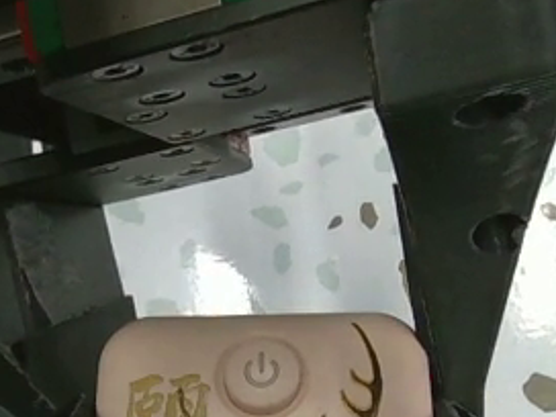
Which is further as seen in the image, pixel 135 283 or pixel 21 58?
pixel 135 283

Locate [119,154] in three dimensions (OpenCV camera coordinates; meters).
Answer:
(-0.028, -0.009, 0.146)

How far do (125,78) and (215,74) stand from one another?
0.040 ft

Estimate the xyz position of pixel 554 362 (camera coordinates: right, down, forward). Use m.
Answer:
(0.092, 0.051, 0.262)

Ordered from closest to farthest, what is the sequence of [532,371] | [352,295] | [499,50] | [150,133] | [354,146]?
[499,50] → [150,133] → [532,371] → [352,295] → [354,146]

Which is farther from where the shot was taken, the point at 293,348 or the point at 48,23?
the point at 293,348

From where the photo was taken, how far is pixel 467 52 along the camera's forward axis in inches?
3.37

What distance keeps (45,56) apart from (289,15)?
0.03 meters

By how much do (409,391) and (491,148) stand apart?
47 millimetres

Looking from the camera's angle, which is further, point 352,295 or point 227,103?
point 352,295

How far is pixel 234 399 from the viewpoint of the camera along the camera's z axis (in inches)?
5.02

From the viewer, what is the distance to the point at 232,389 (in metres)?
0.13

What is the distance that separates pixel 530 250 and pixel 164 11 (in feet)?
0.70

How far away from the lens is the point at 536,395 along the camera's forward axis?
0.26 metres

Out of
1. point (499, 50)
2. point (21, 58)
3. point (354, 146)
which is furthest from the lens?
point (354, 146)

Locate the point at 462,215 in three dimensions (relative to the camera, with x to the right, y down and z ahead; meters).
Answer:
(0.026, 0.001, 0.115)

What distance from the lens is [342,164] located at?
305 millimetres

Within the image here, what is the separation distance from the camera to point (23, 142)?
0.33m

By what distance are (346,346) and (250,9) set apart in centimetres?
6.4

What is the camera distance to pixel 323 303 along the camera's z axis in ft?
0.94

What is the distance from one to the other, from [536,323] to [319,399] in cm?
16.2

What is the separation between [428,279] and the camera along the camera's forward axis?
0.12 m

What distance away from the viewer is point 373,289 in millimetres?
284
